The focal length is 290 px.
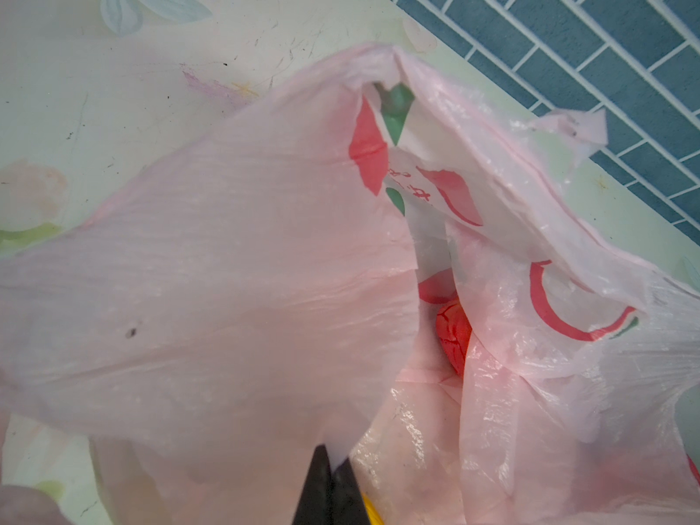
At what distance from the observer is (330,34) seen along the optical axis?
33.3cm

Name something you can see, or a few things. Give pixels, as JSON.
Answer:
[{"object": "plastic bag", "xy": [237, 272]}]

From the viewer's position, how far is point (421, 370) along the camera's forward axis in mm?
232

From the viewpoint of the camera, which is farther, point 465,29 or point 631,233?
point 631,233

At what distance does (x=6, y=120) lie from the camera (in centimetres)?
17.7

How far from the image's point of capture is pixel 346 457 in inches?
3.24

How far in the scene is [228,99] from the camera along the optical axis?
0.825 feet

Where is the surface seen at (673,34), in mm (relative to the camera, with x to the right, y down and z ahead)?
(366, -241, 382)

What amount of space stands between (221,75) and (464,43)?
346 mm

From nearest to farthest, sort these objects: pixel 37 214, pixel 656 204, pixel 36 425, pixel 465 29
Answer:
1. pixel 36 425
2. pixel 37 214
3. pixel 465 29
4. pixel 656 204

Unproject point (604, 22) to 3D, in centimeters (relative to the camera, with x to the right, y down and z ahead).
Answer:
(29.7, -26.2, 38.8)

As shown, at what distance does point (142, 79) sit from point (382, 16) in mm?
297

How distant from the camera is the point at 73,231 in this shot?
16.7 centimetres

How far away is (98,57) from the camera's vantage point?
21.6cm

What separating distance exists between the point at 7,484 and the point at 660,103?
725 mm

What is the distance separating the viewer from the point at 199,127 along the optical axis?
23.2cm

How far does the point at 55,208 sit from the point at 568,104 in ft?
1.983

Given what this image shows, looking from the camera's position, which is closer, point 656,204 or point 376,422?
point 376,422
